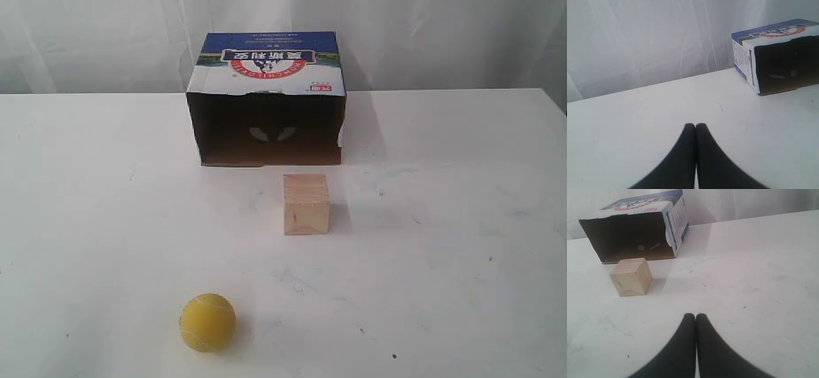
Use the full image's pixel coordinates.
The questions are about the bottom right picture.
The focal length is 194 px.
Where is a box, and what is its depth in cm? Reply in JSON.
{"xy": [640, 226], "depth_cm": 69.5}
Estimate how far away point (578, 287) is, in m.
0.474
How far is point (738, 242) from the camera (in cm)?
53.6
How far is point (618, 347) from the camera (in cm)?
31.4
